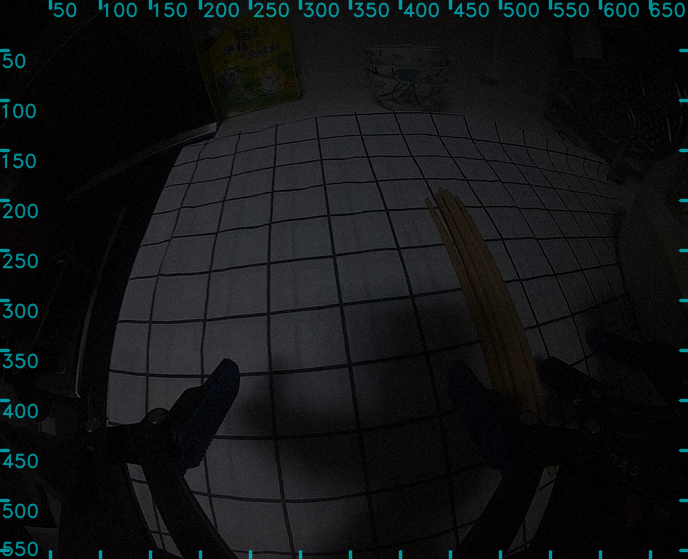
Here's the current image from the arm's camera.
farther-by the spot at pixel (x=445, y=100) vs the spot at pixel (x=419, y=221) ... 143 millimeters
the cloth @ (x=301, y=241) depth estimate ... 193 millimeters
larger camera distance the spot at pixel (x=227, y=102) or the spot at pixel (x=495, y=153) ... the spot at pixel (x=227, y=102)
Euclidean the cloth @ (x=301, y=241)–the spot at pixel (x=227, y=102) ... 316 millimeters
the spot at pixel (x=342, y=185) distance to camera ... 222 millimeters
